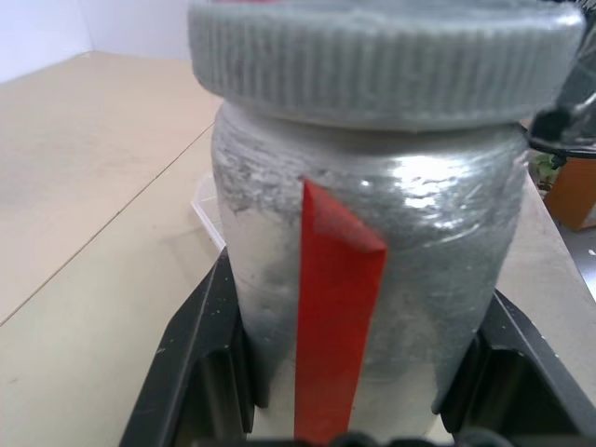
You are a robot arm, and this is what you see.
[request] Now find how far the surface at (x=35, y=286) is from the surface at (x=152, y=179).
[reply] Around 12.9 centimeters.
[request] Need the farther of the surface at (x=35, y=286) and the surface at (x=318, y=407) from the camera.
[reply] The surface at (x=35, y=286).
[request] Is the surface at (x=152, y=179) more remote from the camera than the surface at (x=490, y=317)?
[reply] Yes.
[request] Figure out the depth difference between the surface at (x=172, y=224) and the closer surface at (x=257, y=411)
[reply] Around 19.6 centimeters.
